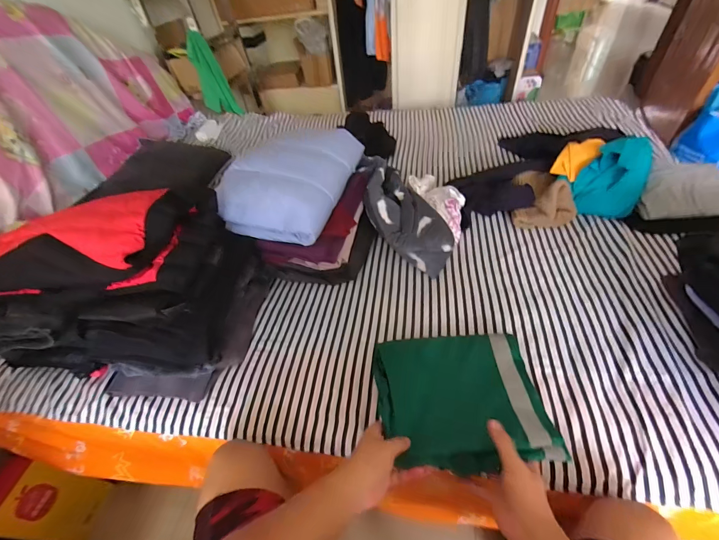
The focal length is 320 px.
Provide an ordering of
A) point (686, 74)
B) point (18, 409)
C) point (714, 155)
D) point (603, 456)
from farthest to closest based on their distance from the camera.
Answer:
point (686, 74) > point (714, 155) > point (18, 409) > point (603, 456)

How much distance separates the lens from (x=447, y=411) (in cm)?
52.1

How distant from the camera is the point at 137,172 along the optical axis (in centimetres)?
120.9

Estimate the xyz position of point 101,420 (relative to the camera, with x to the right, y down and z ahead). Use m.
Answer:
(-0.527, 0.308, 0.654)

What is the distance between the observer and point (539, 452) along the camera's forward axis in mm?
470

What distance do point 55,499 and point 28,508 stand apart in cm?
5.3

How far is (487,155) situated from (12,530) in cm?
166.7

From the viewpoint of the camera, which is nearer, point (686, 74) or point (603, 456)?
point (603, 456)

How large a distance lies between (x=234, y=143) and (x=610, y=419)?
1.657m

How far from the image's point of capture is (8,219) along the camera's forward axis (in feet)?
3.218

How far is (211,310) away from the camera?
2.145 feet

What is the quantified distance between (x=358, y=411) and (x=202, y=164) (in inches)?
48.26

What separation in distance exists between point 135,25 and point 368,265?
1.719 m

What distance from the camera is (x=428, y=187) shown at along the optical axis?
3.338 ft

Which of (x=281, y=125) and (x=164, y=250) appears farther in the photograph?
(x=281, y=125)

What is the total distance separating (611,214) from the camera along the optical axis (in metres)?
0.870

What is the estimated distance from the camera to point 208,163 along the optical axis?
136.6 centimetres

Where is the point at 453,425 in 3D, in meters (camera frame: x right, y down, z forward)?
(0.147, 0.243, 0.502)

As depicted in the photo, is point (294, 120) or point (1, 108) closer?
point (1, 108)

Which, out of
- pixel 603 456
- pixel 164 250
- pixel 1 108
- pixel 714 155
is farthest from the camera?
pixel 714 155

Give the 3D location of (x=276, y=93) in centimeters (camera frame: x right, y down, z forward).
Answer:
(-54.6, -115.6, 210.1)

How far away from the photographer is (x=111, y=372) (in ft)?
2.253

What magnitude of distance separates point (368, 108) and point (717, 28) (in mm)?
1849
